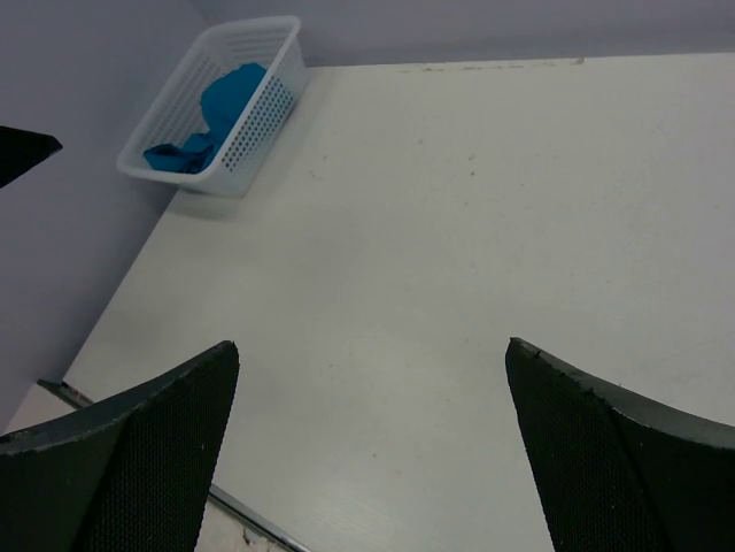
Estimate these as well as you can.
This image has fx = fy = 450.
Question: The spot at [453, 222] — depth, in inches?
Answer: around 23 in

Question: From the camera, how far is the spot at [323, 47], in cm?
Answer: around 83 cm

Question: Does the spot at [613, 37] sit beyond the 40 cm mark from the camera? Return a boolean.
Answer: true

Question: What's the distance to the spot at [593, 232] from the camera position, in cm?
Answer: around 50 cm

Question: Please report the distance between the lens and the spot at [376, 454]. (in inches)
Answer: around 19 in

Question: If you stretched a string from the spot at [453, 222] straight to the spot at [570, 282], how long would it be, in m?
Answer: around 0.16 m

